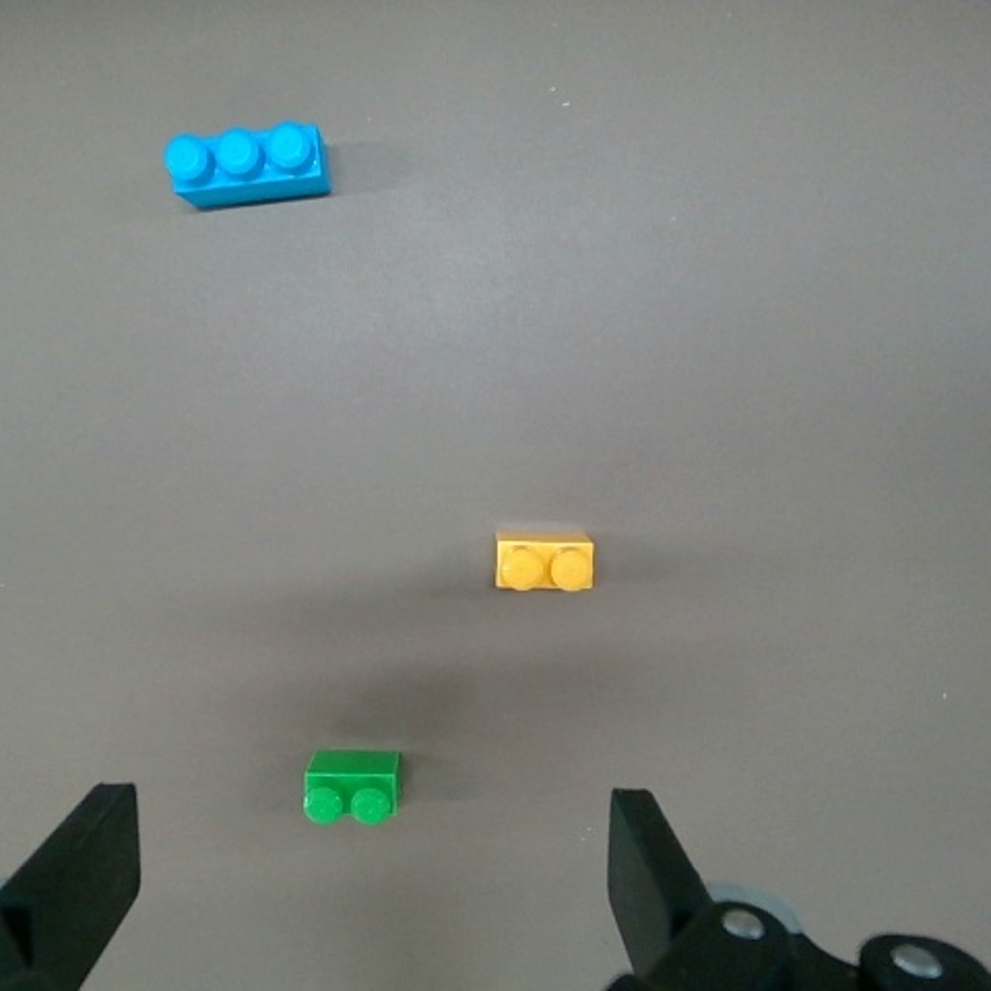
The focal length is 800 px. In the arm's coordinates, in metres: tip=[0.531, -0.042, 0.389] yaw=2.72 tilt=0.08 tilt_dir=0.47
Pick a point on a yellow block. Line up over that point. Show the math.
Yellow block: pixel (529, 558)
Going straight down, the gripper lands at: (443, 506)
Error right in the image ~ 0.056 m
Error up in the image ~ -0.027 m
Image right, in the arm's axes = (cos(yaw), sin(yaw)) = (cos(2.72), sin(2.72)) = (-0.912, 0.409)
Image up, in the arm's axes = (-sin(yaw), cos(yaw)) = (-0.409, -0.912)
Move = error right * image right + error up * image up = 0.056 * (-0.912, 0.409) + (-0.027) * (-0.409, -0.912) = (-0.040, 0.048) m
New position = tip + move = (0.531, -0.042) + (-0.040, 0.048) = (0.491, 0.006) m
Length of the move = sqrt((-0.040)**2 + 0.048**2) = 0.062 m
Lined up already (within 0.02 m)? 0.062 >= 0.02, so no
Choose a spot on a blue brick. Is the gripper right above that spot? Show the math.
Blue brick: pixel (240, 166)
Going straight down, the gripper lands at: (443, 506)
Error right in the image ~ -0.118 m
Error up in the image ~ 0.217 m
Image right, in the arm's axes = (cos(yaw), sin(yaw)) = (cos(2.72), sin(2.72)) = (-0.912, 0.409)
Image up, in the arm's axes = (-sin(yaw), cos(yaw)) = (-0.409, -0.912)
Move = error right * image right + error up * image up = -0.118 * (-0.912, 0.409) + 0.217 * (-0.409, -0.912) = (0.019, -0.246) m
New position = tip + move = (0.531, -0.042) + (0.019, -0.246) = (0.550, -0.288) m
Length of the move = sqrt(0.019**2 + (-0.246)**2) = 0.247 m
Lined up (within 0.02 m)? 0.247 >= 0.02, so no
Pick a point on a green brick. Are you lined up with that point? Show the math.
Green brick: pixel (354, 783)
Going straight down, the gripper lands at: (443, 506)
Error right in the image ~ -0.062 m
Error up in the image ~ -0.184 m
Image right, in the arm's axes = (cos(yaw), sin(yaw)) = (cos(2.72), sin(2.72)) = (-0.912, 0.409)
Image up, in the arm's axes = (-sin(yaw), cos(yaw)) = (-0.409, -0.912)
Move = error right * image right + error up * image up = -0.062 * (-0.912, 0.409) + (-0.184) * (-0.409, -0.912) = (0.132, 0.142) m
New position = tip + move = (0.531, -0.042) + (0.132, 0.142) = (0.663, 0.100) m
Length of the move = sqrt(0.132**2 + 0.142**2) = 0.194 m
Lined up (within 0.02 m)? 0.194 >= 0.02, so no
